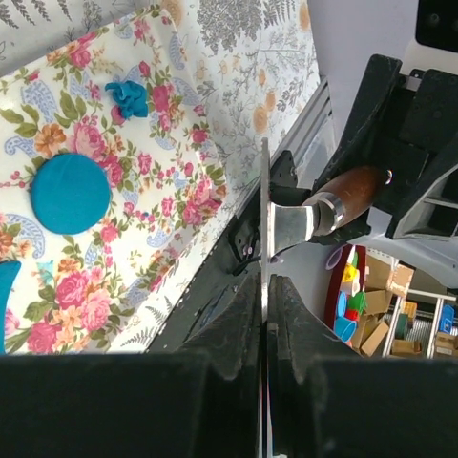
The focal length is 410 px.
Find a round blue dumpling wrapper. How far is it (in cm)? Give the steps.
Location: (71, 195)
Edges: (70, 154), (70, 234)
Size in pixels = 234 - 154 = 80 px
Real size ≈ 6.0 cm
Distance from the camera = focal length · real size / size in pixels = 410 · 6.0 / 80 = 30.8 cm
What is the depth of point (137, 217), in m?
0.378
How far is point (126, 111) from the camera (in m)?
0.342
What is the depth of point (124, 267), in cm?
37.1
